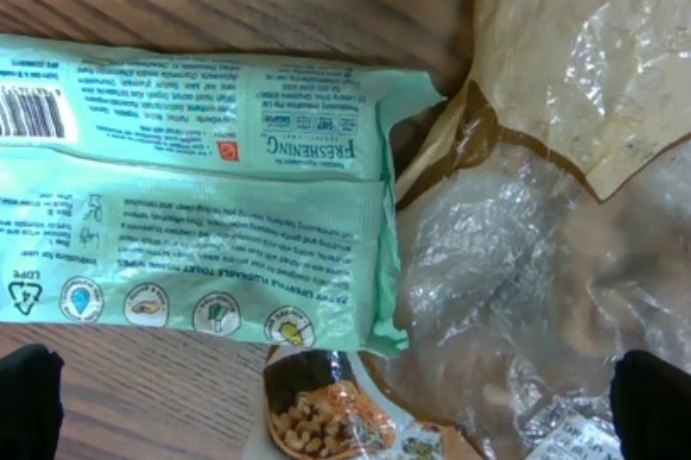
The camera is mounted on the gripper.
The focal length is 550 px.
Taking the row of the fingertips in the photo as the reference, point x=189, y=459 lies below it.
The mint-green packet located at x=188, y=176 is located 6.4 centimetres from the end effector's fingertips.
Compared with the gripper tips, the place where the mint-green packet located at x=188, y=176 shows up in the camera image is higher.
